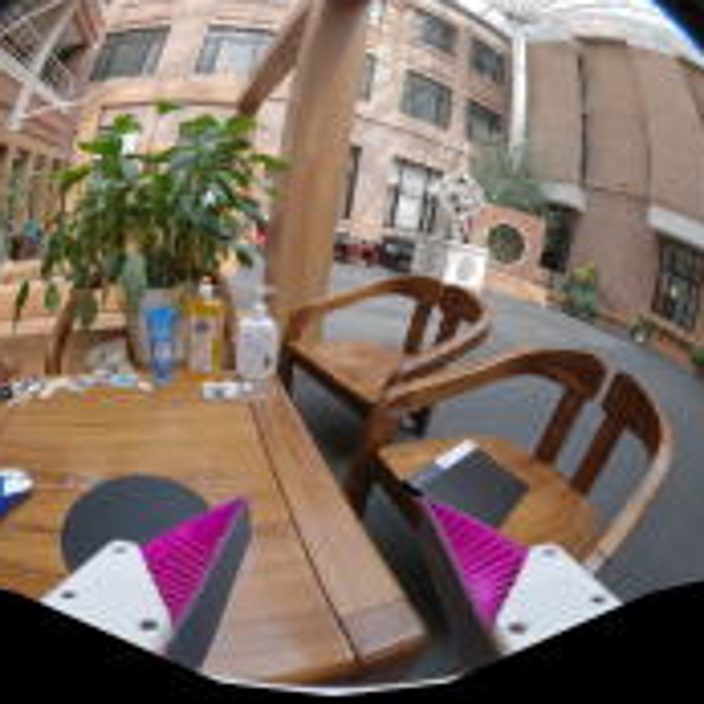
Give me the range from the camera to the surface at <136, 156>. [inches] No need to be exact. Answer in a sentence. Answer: It's roughly 32 inches from the lens.
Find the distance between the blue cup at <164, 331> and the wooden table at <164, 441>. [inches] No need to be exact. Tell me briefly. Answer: Estimated: 10 inches.
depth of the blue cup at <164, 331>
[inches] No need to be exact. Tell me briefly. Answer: Looks like 25 inches.
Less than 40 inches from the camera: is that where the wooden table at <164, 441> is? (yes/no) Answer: Yes
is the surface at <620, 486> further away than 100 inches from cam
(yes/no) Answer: No
